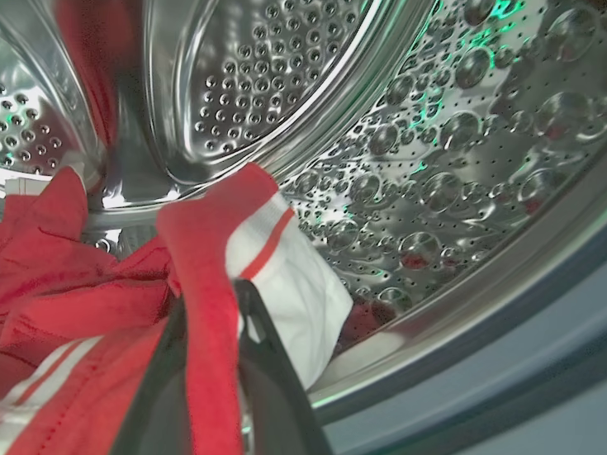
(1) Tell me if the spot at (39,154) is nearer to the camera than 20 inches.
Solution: yep
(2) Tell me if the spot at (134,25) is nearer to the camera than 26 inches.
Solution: yep
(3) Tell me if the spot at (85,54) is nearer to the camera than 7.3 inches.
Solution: nope
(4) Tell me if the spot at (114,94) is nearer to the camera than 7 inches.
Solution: nope
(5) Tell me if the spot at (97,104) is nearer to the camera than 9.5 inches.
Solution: nope
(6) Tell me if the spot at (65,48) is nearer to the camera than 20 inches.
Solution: yep
